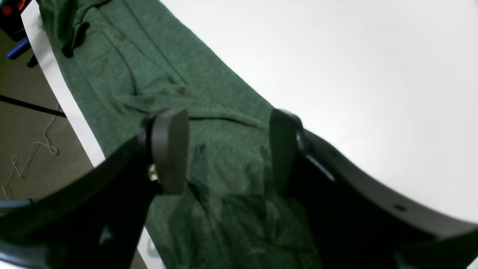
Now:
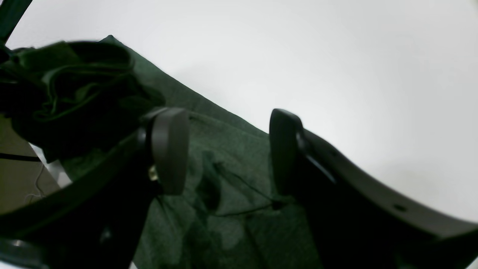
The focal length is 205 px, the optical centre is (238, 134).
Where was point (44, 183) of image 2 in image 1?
[54, 134]
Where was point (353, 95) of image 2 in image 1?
[446, 140]
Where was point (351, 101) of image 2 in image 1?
[443, 146]
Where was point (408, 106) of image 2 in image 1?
out of view
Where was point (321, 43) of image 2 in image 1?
[419, 69]
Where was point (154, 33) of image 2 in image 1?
[216, 13]
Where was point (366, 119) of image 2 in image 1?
[456, 171]
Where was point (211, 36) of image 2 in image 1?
[285, 31]
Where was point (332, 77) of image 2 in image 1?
[425, 113]
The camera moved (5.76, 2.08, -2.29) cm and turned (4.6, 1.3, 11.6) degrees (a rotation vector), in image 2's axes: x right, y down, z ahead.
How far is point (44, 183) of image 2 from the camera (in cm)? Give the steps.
In image 1: (54, 134)
Lens distortion: small
With the camera's turn undone = (54, 134) rotated by (-4.6, -1.3, -11.6) degrees = (49, 189)
Disparity in y = 189 - 183 = 6 px, too small to triangulate
Depth: about 136.0 cm
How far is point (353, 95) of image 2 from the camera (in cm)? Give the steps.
In image 1: (446, 140)
Lens distortion: small
With the camera's turn undone = (446, 140) rotated by (-4.6, -1.3, -11.6) degrees = (435, 116)
Disparity in x = 435 - 353 = 82 px
Pixels from centre = 435 - 238 = 197 px
Depth = (focal length * move right - pixels from centre * move ahead) / disparity = (205 * 5.76 - 197 * (-2.29)) / 82 = (1180.8 - (-451.13)) / 82 = 1631.93 / 82 = 19.9 cm
